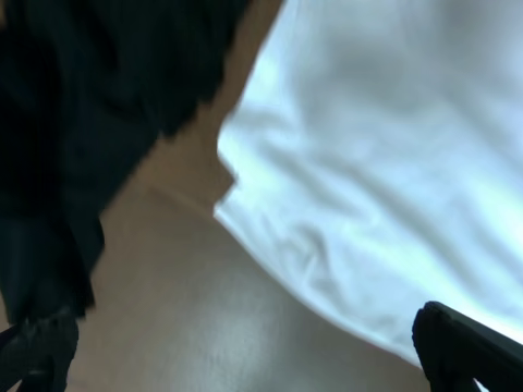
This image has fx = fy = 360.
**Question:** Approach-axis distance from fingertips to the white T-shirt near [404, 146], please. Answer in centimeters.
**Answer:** 17.9 centimeters

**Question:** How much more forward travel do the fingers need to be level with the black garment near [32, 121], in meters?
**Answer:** 0.190 meters

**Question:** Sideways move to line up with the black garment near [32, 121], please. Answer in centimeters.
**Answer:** left by 16.1 centimeters

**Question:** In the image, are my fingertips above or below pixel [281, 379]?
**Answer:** above

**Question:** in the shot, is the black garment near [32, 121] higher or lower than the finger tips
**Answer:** higher

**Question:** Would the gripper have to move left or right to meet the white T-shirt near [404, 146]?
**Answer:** right

